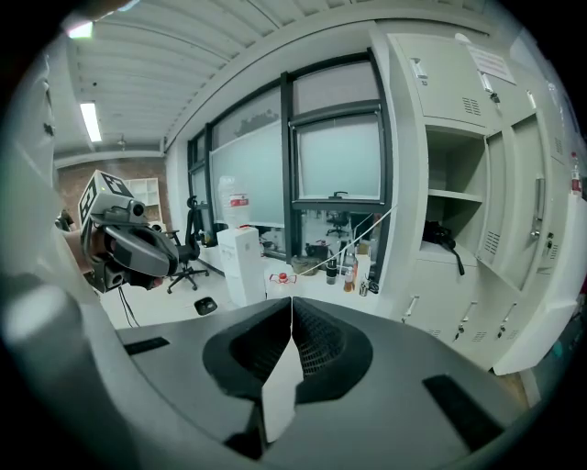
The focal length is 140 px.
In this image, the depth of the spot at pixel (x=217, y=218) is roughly 7.5 feet.
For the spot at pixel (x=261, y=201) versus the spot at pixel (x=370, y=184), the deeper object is the spot at pixel (x=261, y=201).
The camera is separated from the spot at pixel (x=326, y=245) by 4.7 feet.
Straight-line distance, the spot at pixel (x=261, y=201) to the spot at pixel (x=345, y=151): 3.6 feet.
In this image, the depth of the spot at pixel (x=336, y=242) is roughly 4.5 feet.
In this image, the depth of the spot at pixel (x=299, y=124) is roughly 3.8 feet.
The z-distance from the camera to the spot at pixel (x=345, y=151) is 3.5 feet.
